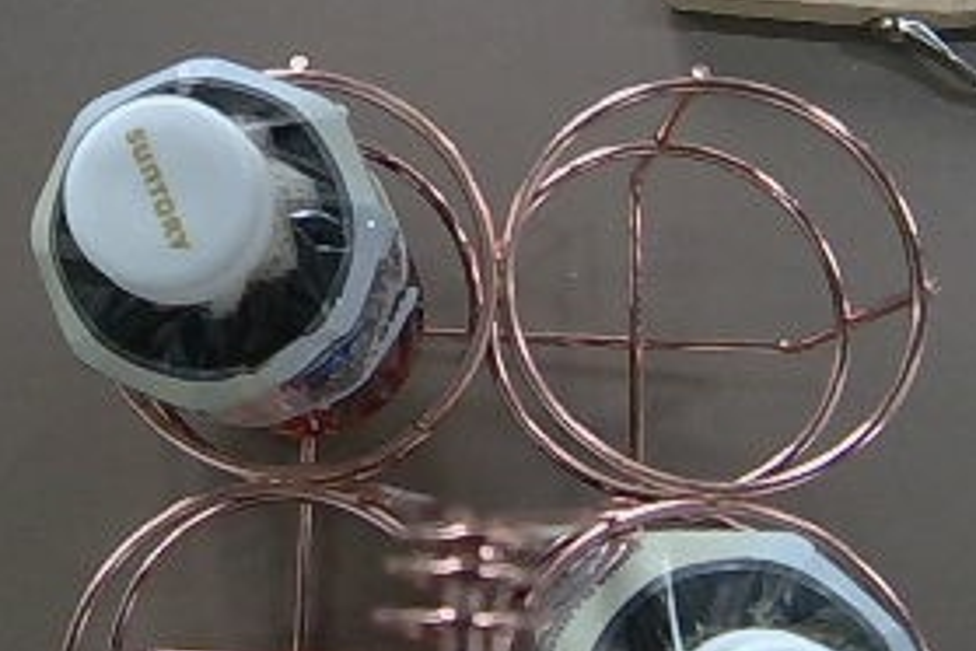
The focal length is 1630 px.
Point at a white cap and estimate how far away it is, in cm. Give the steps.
Pixel: (173, 194)
Opposite edges: (64, 199), (271, 199)
Size in the image = 271 − 64 = 207 px
Actual size ≈ 3.4 cm
Distance from the camera = focal length × actual size / size in the image = 1630 × 3.4 / 207 = 26.8 cm
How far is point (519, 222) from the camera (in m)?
0.460
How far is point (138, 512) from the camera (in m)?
0.446
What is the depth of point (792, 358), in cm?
46.4
